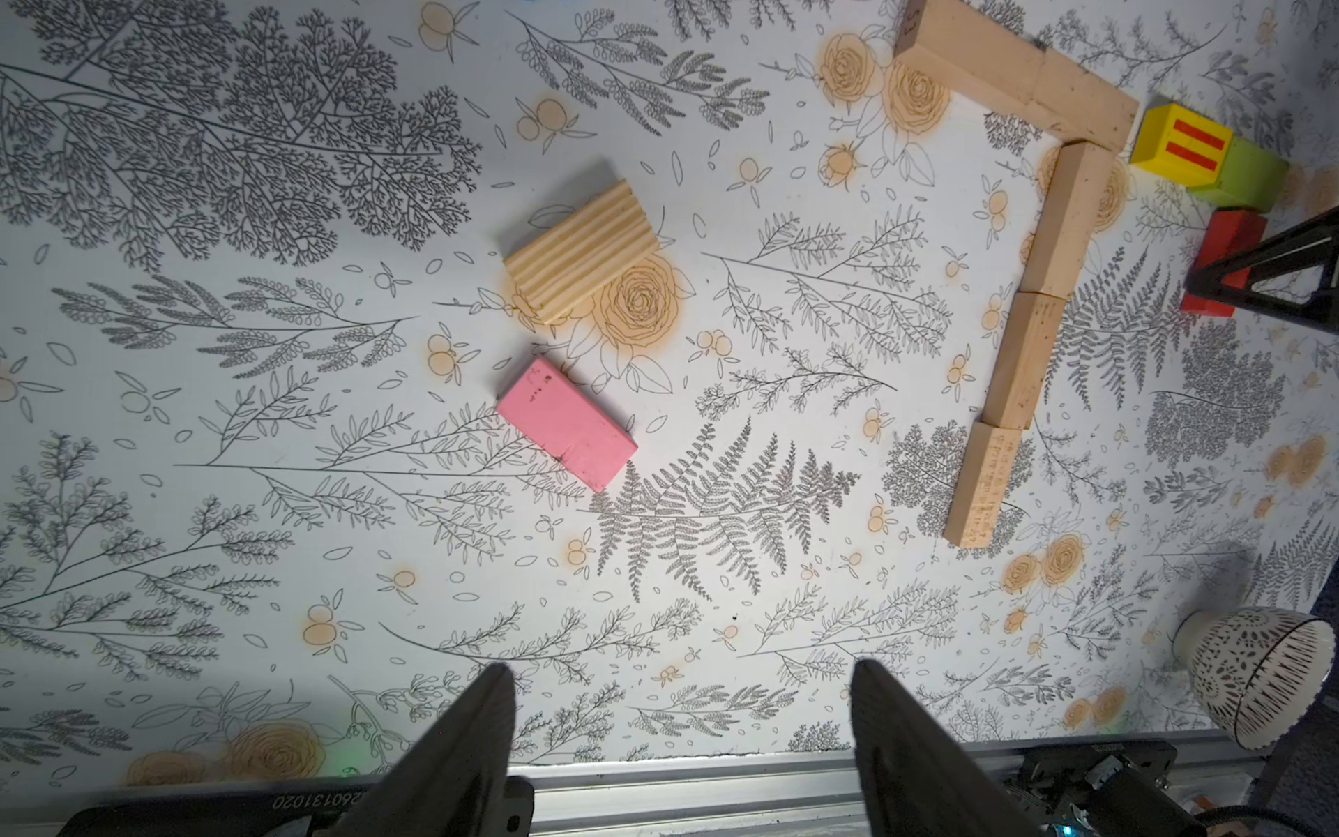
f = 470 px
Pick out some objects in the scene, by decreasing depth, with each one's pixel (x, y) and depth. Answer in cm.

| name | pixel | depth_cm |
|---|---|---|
| wooden block | [980, 489] | 29.0 |
| wooden block | [1017, 382] | 27.7 |
| yellow block | [1186, 148] | 27.1 |
| wooden block | [1066, 224] | 26.0 |
| wooden block | [1069, 102] | 24.3 |
| wooden block | [952, 42] | 21.8 |
| pink block | [543, 404] | 20.6 |
| wooden block | [588, 250] | 19.6 |

